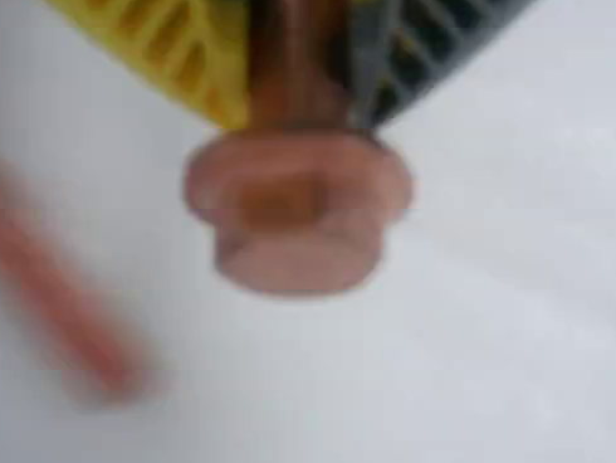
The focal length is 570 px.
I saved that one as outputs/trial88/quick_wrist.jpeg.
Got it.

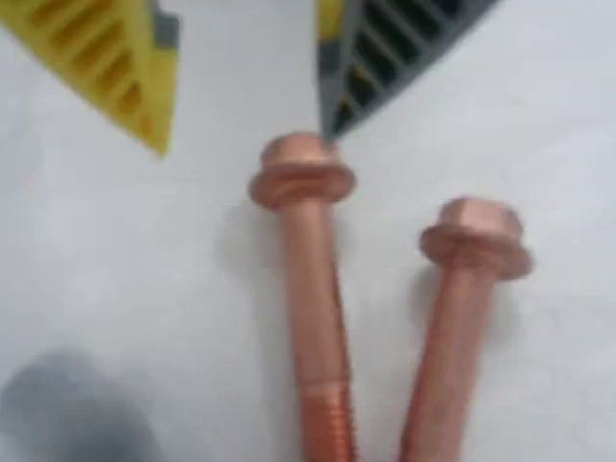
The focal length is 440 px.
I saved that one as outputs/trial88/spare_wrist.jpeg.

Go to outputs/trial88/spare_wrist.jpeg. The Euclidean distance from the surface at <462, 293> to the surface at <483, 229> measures 28 millimetres.
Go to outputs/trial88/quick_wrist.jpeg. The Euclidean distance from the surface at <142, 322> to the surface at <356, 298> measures 72 millimetres.
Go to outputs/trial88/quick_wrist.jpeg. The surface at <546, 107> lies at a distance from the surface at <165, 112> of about 122 millimetres.
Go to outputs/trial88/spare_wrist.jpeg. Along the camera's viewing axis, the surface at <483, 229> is 150 millimetres out.
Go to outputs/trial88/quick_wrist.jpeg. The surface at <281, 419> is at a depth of 200 millimetres.
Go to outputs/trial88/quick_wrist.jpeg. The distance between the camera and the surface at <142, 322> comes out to 192 millimetres.
